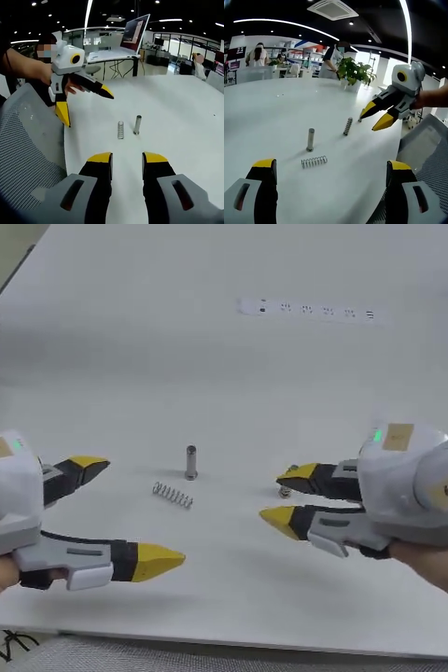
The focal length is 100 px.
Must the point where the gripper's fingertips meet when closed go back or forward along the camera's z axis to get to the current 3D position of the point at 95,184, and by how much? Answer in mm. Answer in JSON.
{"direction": "back", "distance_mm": 69}

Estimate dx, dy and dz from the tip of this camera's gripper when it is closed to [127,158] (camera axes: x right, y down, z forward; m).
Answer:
(0.012, 0.043, 0.071)

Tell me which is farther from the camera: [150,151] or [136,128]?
[136,128]

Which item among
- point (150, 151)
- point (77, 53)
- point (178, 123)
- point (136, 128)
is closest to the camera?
point (77, 53)

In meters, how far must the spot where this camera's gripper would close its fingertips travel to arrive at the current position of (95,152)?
0.111

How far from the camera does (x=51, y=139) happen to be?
213 millimetres

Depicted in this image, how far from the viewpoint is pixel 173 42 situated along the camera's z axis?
12.844 feet

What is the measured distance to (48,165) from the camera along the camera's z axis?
0.159 m

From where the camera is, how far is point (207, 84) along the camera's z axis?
2.027ft

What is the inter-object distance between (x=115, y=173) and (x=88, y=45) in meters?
5.730

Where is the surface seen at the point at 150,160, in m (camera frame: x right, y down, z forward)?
(0.036, 0.046, 0.080)

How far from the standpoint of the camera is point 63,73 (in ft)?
0.648

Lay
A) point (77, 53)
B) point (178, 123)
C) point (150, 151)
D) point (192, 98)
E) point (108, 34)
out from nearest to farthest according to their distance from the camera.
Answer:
point (77, 53), point (150, 151), point (178, 123), point (192, 98), point (108, 34)

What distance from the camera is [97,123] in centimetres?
28.4

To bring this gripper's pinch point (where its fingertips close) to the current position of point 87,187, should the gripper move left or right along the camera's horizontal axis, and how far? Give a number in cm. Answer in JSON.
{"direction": "left", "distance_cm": 3.8}

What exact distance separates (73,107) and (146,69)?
3950 millimetres

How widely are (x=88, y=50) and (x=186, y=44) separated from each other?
550.9cm

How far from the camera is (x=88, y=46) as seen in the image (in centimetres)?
439.0

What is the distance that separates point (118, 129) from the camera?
262mm

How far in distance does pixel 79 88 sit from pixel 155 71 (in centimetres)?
404.4

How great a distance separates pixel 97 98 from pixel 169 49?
21.175 ft

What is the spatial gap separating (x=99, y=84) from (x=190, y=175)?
1.087ft

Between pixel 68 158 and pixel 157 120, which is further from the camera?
pixel 157 120

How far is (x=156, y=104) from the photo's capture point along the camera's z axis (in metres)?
0.353

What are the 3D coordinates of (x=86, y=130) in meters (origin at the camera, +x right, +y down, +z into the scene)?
(-0.071, 0.051, 0.266)

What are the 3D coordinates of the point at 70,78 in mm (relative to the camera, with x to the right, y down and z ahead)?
(-115, -90, 242)

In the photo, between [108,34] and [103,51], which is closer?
[103,51]
